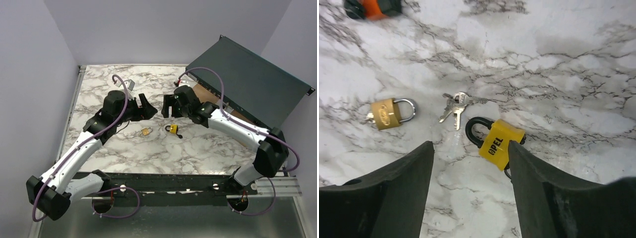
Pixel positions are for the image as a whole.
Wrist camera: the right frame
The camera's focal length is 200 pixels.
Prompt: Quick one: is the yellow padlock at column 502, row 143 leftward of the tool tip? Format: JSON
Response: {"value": false}

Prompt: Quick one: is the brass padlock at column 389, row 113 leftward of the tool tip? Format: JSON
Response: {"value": true}

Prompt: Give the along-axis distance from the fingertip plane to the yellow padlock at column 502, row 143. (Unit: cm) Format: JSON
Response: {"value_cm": 3.1}

